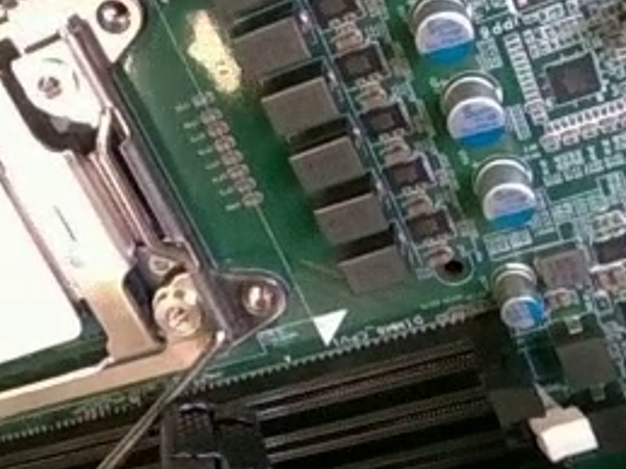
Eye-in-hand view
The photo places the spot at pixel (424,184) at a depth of 6.2 in.
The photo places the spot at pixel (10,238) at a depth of 6.1 in.
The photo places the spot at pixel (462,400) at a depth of 6.9 in.
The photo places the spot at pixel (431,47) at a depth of 5.3 in.
